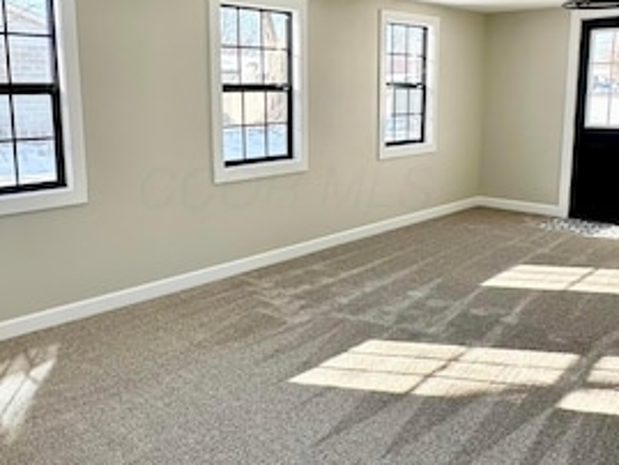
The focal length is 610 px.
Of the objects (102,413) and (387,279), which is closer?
(102,413)

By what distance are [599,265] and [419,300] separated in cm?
172

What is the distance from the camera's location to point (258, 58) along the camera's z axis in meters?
4.68

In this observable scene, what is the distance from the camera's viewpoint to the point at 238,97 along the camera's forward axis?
4.56 m

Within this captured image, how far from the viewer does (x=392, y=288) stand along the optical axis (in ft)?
14.4

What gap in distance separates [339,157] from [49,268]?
2.73 meters

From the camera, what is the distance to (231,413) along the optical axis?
2.72 meters

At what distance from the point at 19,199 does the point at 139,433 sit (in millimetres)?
1625

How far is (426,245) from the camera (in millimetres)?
5557

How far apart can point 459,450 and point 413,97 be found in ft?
14.6

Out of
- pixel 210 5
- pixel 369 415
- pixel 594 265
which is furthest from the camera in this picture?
pixel 594 265

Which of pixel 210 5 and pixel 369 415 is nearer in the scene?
pixel 369 415

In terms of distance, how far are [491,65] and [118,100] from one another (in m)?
4.64

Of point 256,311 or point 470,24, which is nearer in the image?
point 256,311

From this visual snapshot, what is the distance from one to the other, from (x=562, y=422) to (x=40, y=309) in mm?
2837

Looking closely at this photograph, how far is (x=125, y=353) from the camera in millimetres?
3297

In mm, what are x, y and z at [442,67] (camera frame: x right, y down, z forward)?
(1382, -1751, 6371)

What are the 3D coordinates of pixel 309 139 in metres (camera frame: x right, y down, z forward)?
(-0.01, -0.81, 5.12)

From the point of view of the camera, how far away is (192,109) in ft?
13.7

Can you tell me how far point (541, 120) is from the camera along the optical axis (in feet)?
21.6

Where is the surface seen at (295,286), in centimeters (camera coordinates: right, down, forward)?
(-11, 37, 442)

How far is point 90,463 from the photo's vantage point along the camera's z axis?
2353 millimetres

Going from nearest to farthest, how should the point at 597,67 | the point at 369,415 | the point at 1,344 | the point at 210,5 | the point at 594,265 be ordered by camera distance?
the point at 369,415, the point at 1,344, the point at 210,5, the point at 594,265, the point at 597,67
